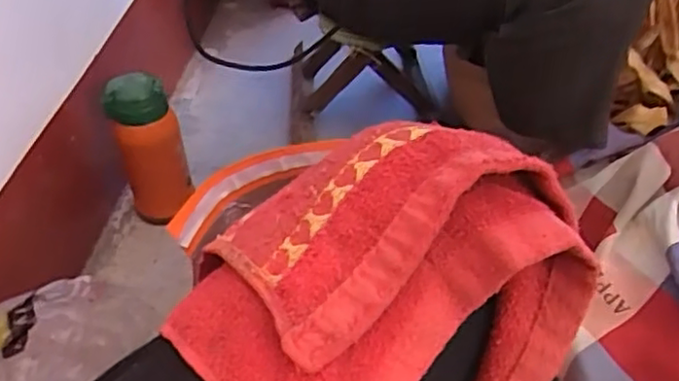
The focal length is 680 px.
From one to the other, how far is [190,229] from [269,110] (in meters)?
0.56

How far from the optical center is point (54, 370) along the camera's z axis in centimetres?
58.3

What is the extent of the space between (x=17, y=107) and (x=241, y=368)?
1.500 ft

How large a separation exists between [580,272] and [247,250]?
153mm

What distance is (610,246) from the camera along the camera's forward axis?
0.65 m

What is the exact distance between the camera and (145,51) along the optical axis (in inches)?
46.05

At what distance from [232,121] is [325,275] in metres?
0.81

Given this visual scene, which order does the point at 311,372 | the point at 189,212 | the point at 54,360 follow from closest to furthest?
the point at 311,372, the point at 189,212, the point at 54,360

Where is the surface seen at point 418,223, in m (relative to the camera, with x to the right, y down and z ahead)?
(0.034, 0.014, 0.288)

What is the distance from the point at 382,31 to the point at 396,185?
496 mm

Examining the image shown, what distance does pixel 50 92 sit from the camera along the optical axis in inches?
26.77

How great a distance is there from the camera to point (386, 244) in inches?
11.50

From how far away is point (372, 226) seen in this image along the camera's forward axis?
298 mm

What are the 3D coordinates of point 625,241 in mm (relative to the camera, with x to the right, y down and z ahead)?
(271, 48, 645)

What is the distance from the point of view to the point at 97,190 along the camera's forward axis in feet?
3.00

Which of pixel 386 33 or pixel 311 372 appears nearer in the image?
pixel 311 372

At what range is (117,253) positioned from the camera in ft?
2.87

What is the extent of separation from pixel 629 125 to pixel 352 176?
20.17 inches

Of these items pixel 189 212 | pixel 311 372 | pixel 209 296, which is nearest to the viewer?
pixel 311 372

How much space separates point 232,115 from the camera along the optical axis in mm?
1078

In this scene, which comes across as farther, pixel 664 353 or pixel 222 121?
pixel 222 121

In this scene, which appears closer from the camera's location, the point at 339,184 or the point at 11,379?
the point at 339,184

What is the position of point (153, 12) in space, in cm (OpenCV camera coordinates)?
(-29.9, -28.7, 109.5)
